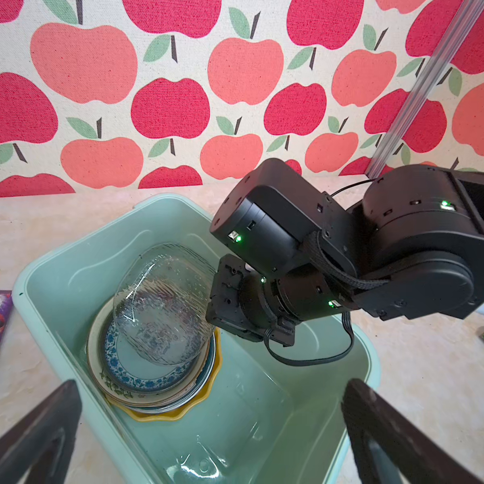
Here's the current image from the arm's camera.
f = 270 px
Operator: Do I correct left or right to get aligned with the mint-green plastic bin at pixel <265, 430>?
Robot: right
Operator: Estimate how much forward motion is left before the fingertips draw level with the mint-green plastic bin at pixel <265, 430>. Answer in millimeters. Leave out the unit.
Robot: 177
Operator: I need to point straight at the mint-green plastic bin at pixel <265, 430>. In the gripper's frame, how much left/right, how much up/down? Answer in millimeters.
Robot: right: 82, down: 333
